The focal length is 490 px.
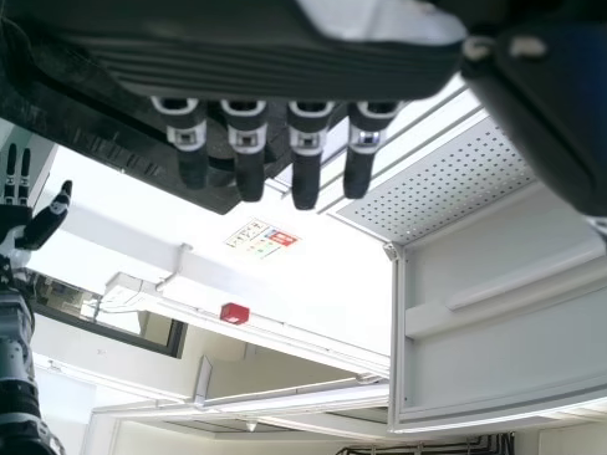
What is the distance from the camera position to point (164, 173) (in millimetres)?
388

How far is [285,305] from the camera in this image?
1539 mm

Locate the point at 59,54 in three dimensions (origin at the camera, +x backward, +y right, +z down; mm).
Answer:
(-287, -162, -115)

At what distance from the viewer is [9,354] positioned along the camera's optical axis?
404 millimetres

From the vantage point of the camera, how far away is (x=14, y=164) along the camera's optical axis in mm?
543

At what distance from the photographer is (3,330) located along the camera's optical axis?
1.376 feet

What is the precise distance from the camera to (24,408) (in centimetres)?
37.5

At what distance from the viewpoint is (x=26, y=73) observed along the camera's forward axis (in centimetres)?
30.0

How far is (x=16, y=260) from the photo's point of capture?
46.6 cm

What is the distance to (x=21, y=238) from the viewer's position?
0.485 metres

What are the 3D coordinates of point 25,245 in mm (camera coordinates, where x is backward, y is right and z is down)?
(-484, -304, 23)

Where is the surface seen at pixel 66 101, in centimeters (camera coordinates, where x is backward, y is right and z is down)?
(-32.6, -17.4, -9.2)
